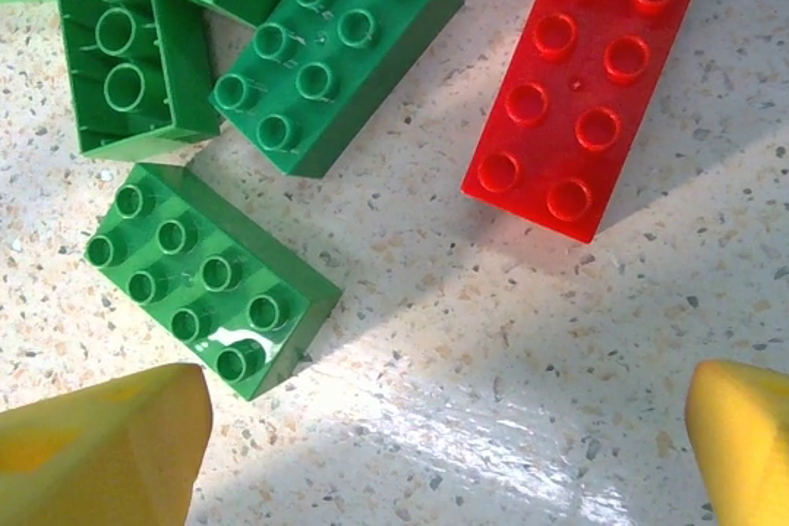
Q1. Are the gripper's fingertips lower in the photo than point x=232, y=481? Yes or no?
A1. No.

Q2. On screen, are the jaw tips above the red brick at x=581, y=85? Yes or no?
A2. No.

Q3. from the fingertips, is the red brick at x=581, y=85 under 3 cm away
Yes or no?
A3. no

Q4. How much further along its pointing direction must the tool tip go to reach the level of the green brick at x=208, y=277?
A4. 4.9 cm along the approach axis.

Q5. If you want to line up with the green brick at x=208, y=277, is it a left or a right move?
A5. For the green brick at x=208, y=277, it's left.

